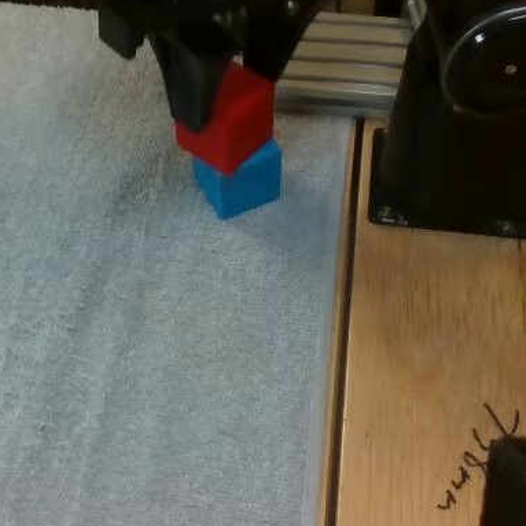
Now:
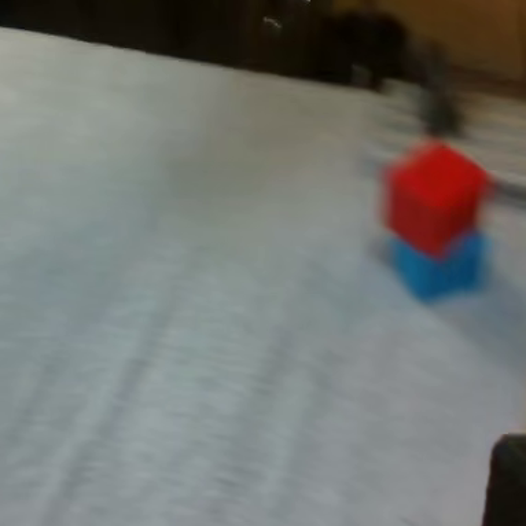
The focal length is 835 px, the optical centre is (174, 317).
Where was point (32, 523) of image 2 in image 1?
out of view
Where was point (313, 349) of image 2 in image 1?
[121, 280]
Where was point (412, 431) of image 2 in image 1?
[223, 346]
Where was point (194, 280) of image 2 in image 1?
out of view
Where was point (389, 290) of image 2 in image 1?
[190, 209]
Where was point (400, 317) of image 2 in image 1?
[202, 235]
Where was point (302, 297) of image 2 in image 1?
[105, 229]
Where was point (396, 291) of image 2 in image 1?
[196, 209]
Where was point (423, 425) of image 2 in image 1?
[233, 337]
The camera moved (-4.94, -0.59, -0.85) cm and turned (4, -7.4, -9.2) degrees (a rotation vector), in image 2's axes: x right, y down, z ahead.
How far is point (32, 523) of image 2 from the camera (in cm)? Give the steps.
In image 1: out of view, so can't triangulate
Estimated depth ≈ 43.1 cm
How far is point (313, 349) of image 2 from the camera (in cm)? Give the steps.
In image 1: (121, 280)
Lens distortion: small
Corrected for the turn = (121, 280) rotated by (-4, 7.4, 9.2) degrees = (230, 339)
Parallax in x = 230 - 313 = -83 px
Pixels from centre = 230 - 174 = 56 px
Depth = (focal length × move right - pixels from centre × move ahead) / parallax = (835 × (-4.94) - 56 × (-0.85)) / (-83) = (-4124.9 - (-47.6)) / (-83) = -4077.3 / (-83) = 49.1 cm
